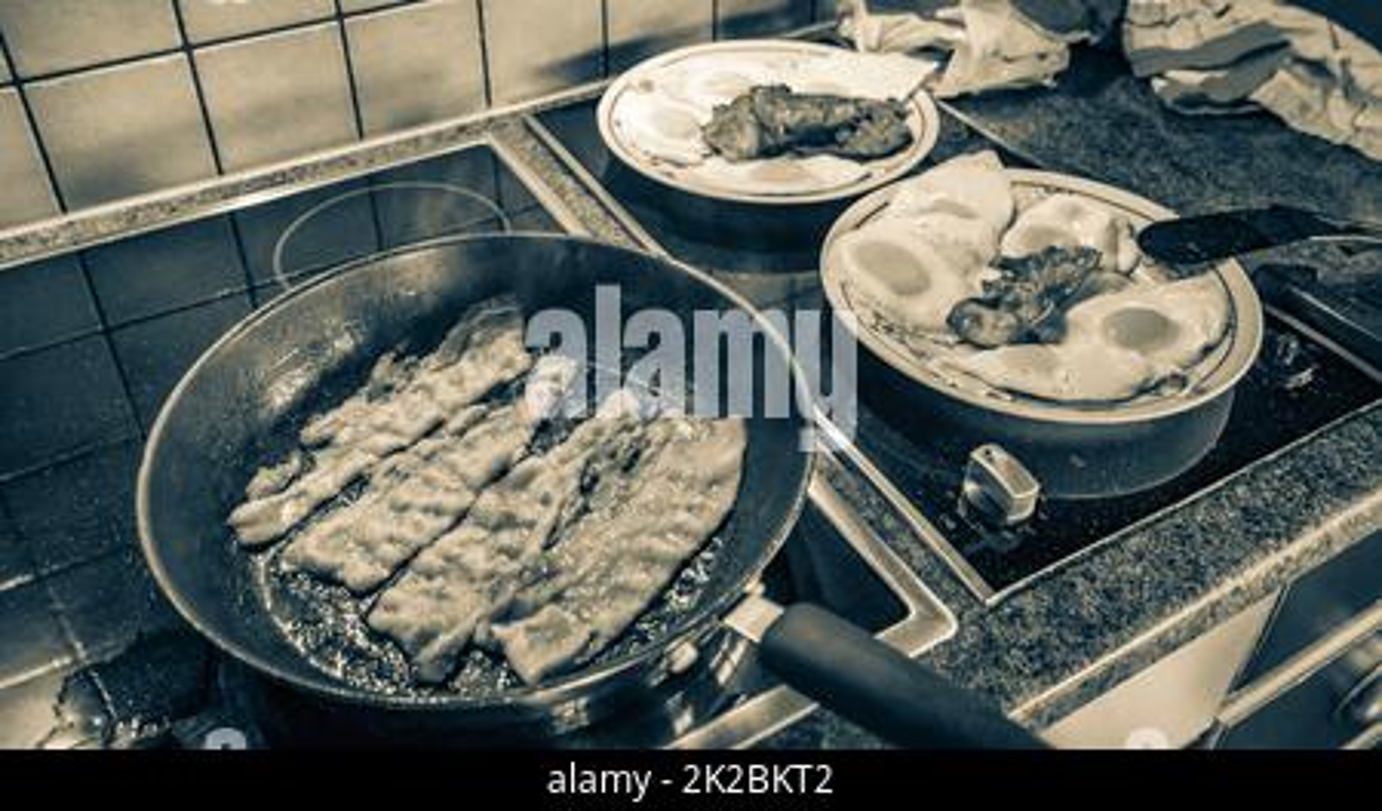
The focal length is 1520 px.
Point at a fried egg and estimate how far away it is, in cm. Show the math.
Pixel: (1113, 345)
Endpoints: (950, 364), (1229, 308)
Size in the image = √((1229 − 950)² + (364 − 308)²) = 285 px
Actual size ≈ 16.0 cm
Depth = focal length × actual size ÷ size in the image = 1520 × 16.0 ÷ 285 = 85.3 cm
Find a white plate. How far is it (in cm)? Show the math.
Pixel: (1036, 407)
Endpoints: (821, 284), (1260, 345)
Size in the image = √((1260 − 821)² + (345 − 284)²) = 443 px
Actual size ≈ 24.6 cm
Depth = focal length × actual size ÷ size in the image = 1520 × 24.6 ÷ 443 = 84.4 cm
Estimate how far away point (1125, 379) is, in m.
0.82
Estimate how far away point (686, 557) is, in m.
0.77
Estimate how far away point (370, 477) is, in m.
0.82
